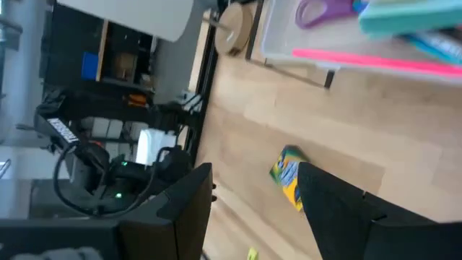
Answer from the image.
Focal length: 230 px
### If someone dragged the green-yellow crayon box at (x=284, y=170) to the scissors, would that drag bring the object closer to the camera or farther from it?
closer

### Which way along the left-right axis of the frame is the green-yellow crayon box at (x=284, y=170) from the hand?
right

### In the frame, are the gripper jaws left or right of the scissors?
left

### Which direction in the image, down or up, should the scissors be moved toward the green-yellow crayon box at (x=284, y=170)?
down

